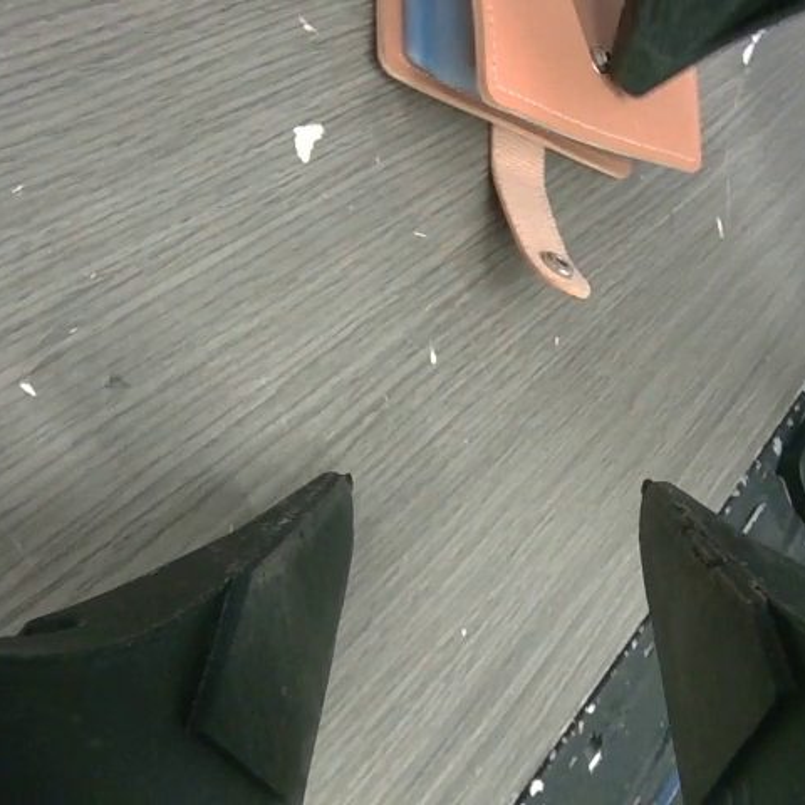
I'd like the distance from the camera to the salmon-brown card holder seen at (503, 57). About 178mm.
Side offset from my fingertips to the salmon-brown card holder? Right 2mm.
